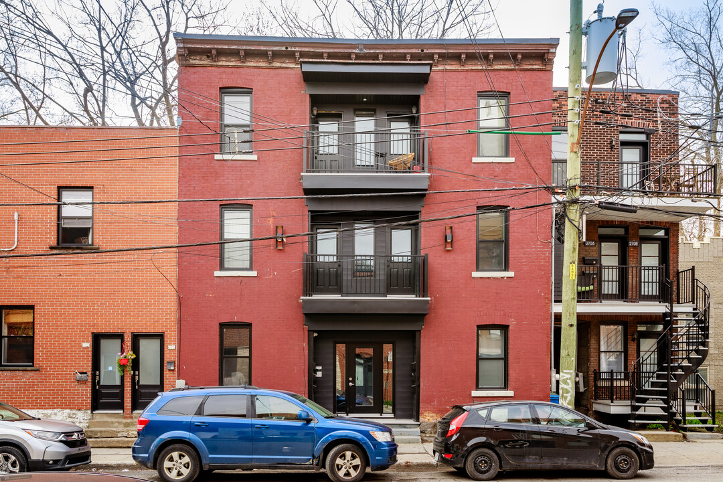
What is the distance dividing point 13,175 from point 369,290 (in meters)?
10.1

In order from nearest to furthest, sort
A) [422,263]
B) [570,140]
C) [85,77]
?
[570,140] < [422,263] < [85,77]

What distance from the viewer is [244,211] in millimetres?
15781

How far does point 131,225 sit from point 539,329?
1138cm

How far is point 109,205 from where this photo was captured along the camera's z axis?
51.1 feet

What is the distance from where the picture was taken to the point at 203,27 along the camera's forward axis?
79.6 ft

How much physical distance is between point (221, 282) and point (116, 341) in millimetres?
3260

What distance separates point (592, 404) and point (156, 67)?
67.4ft

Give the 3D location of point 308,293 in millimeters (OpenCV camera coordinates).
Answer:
(-1394, 1377, 15078)

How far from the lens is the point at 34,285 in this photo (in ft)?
50.3

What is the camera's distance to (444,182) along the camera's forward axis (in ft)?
51.6

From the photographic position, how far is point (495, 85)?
1587 centimetres

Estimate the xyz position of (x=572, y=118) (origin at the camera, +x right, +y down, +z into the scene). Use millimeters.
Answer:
(4317, -2497, 11766)

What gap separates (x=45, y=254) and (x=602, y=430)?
12.9 metres

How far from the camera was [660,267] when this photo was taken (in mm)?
16047

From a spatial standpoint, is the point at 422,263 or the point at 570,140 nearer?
the point at 570,140

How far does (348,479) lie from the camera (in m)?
10.4

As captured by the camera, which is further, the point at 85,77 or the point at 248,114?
the point at 85,77

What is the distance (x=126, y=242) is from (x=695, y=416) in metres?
16.4

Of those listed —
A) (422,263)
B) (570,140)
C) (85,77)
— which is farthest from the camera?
(85,77)

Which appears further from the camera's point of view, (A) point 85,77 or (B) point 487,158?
(A) point 85,77

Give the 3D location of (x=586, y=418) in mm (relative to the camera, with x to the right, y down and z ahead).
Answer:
(4356, 3434, 11164)

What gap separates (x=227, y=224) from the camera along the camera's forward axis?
51.5 feet
